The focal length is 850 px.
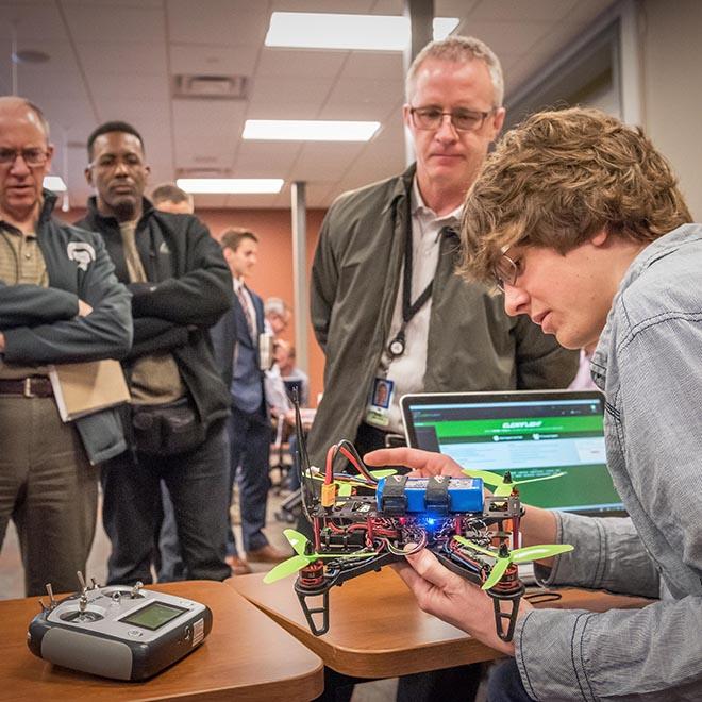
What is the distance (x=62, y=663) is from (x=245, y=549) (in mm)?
3812

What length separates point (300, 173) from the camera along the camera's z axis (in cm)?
950

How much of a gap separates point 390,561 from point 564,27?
17.2 feet

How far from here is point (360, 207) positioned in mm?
2143

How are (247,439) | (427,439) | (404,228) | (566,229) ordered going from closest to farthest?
1. (566,229)
2. (427,439)
3. (404,228)
4. (247,439)

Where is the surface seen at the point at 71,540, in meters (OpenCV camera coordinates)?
(-0.66, 0.45, 2.01)

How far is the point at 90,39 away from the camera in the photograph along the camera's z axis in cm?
552

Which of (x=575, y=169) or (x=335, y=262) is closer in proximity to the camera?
(x=575, y=169)

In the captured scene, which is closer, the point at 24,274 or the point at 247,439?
the point at 24,274

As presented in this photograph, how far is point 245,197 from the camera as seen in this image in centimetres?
1066

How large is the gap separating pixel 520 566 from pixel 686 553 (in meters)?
0.62

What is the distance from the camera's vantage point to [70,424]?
2064mm

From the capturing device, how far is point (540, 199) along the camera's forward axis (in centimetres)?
110

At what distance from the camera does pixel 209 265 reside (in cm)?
272

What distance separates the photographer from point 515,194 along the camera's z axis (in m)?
1.13

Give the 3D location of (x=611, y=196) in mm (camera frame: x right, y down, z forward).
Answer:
(329, -196, 1081)

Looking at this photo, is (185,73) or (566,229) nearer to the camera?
(566,229)

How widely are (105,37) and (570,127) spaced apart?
5016 millimetres

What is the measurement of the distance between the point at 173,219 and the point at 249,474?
234 centimetres

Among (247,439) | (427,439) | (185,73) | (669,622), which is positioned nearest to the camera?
(669,622)

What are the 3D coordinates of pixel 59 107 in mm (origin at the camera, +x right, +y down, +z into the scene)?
(-2365, -1968, 6910)

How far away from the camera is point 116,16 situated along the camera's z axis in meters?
5.14

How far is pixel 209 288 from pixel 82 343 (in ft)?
1.86
